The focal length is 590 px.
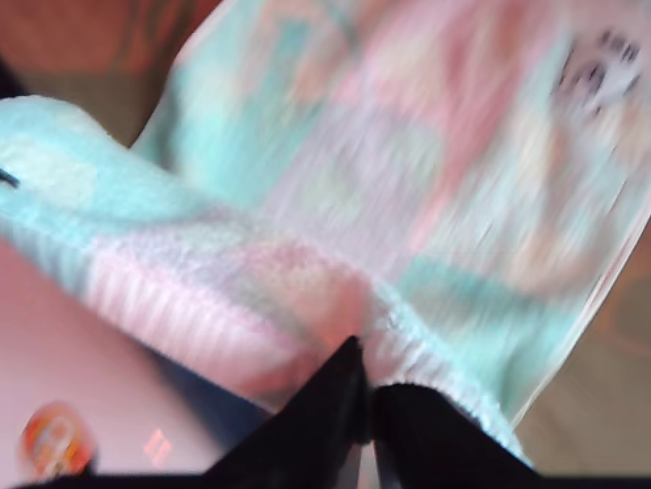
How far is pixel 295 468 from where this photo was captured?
0.079m

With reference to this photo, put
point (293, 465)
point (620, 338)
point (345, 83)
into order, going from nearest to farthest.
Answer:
1. point (293, 465)
2. point (620, 338)
3. point (345, 83)

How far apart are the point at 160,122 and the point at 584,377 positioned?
24.4cm

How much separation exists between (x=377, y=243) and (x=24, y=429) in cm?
21.7

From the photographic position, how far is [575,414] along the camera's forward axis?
0.254 metres

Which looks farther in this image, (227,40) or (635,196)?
(227,40)

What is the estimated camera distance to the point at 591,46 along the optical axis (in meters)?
0.275

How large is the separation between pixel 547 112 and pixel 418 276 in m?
0.097

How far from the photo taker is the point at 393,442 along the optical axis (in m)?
0.098

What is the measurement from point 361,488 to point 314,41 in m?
0.221

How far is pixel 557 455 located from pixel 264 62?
23.7 centimetres

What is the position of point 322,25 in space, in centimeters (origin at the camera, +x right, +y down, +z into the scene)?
(-0.2, -11.5, 31.1)

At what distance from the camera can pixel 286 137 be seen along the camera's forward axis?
0.305 m

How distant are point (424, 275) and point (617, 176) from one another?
3.81 inches

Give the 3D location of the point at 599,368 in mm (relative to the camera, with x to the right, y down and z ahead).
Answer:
(118, 54, 253)

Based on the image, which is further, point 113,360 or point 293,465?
point 113,360

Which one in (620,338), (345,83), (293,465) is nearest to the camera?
(293,465)

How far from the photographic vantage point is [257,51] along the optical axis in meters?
0.317

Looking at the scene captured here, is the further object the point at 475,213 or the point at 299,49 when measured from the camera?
the point at 299,49

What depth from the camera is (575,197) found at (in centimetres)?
26.2

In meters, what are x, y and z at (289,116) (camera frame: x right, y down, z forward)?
(-0.019, -0.066, 0.306)

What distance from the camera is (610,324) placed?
10.00 inches

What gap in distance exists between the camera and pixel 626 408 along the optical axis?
24.9 cm
